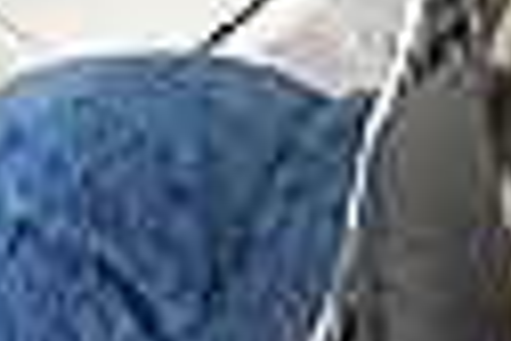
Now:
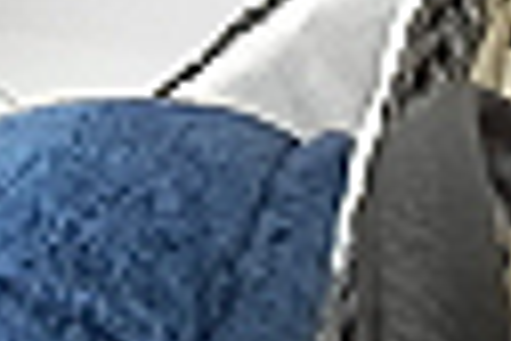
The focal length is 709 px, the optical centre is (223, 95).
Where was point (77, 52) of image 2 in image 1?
out of view
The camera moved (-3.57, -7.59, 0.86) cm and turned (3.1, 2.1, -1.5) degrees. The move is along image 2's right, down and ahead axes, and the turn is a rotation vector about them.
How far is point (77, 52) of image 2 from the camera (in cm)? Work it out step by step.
In image 1: out of view, so can't triangulate
Depth ~ 133.1 cm
